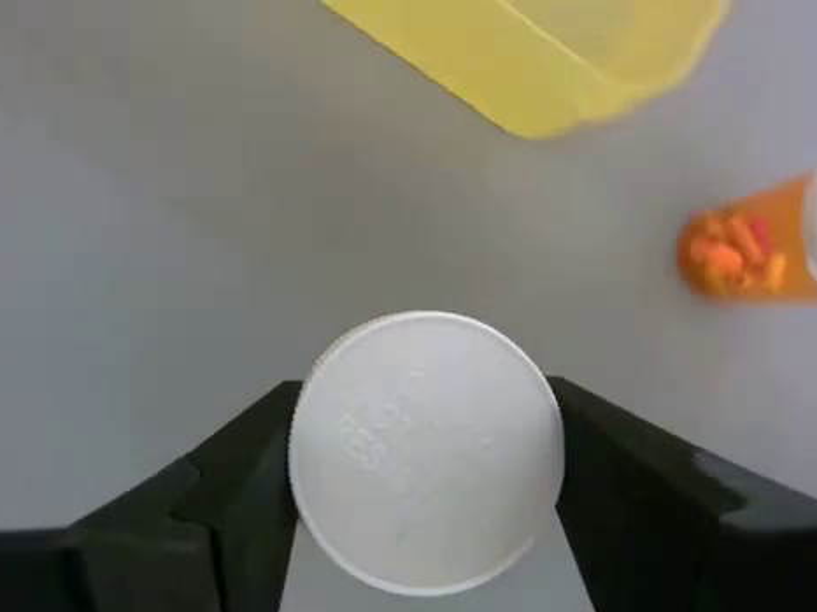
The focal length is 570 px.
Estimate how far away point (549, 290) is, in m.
0.21
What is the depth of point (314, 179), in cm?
20.3
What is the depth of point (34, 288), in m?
0.19
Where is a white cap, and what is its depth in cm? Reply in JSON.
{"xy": [426, 453], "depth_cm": 9.3}
